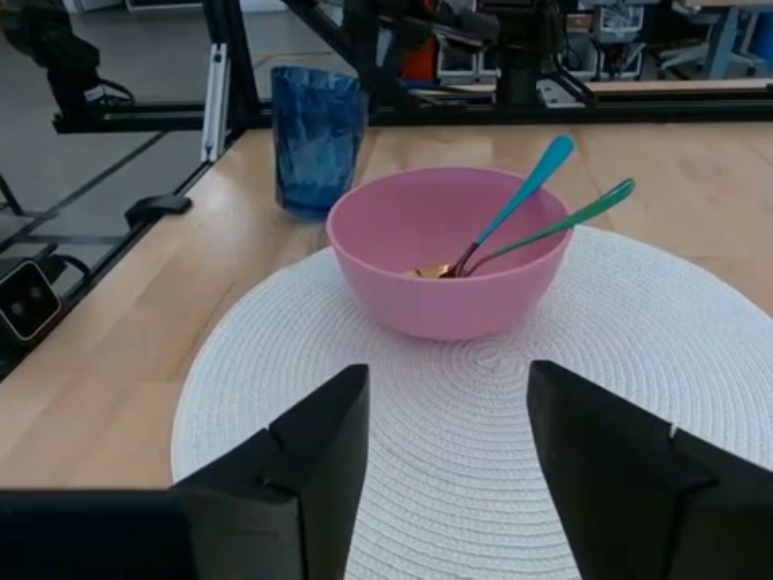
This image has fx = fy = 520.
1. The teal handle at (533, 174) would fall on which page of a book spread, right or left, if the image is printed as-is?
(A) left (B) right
(B)
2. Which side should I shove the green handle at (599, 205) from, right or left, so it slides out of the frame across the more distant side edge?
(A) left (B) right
(B)
